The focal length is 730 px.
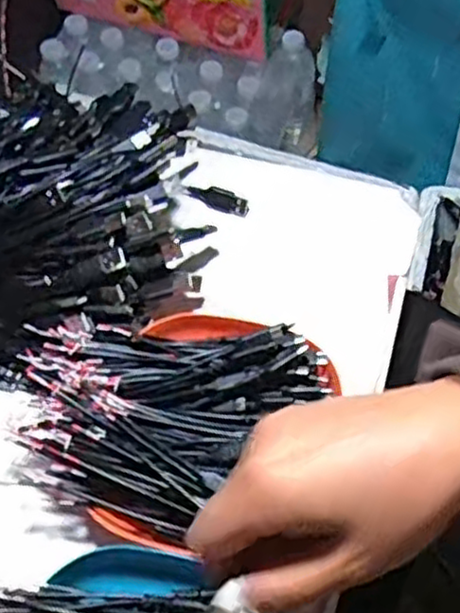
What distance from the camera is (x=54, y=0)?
1065 millimetres

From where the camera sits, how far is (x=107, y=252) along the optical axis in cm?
45.5

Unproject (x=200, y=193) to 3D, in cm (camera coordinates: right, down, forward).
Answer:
(-2.0, -8.3, 53.6)

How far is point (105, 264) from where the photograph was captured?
45.4cm

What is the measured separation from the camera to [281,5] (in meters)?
1.071

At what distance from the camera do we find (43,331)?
445 millimetres

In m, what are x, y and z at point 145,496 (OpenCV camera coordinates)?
(-0.042, 0.099, 0.398)

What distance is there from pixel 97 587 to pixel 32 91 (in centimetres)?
39.5

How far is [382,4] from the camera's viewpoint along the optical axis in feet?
2.410

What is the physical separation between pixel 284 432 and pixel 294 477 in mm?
21

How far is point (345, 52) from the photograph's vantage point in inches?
31.73

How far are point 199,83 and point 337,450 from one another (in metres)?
0.804

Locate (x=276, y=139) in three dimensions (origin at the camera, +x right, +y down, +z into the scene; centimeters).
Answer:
(7.4, -25.8, 111.5)

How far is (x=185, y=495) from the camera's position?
15.39 inches

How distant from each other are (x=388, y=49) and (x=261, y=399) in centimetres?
52.2

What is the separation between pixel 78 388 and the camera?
1.397 ft
